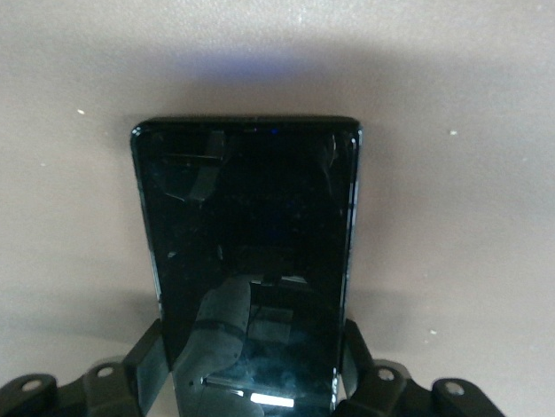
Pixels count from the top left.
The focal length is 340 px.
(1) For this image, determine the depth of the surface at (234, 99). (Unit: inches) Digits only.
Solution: 4
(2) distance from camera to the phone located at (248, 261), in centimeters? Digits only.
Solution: 12
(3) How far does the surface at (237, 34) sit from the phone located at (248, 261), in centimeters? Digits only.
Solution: 7
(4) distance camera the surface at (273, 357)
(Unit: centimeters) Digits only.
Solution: 13
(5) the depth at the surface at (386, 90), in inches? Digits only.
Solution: 4
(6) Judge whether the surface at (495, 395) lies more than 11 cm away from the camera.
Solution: Yes.
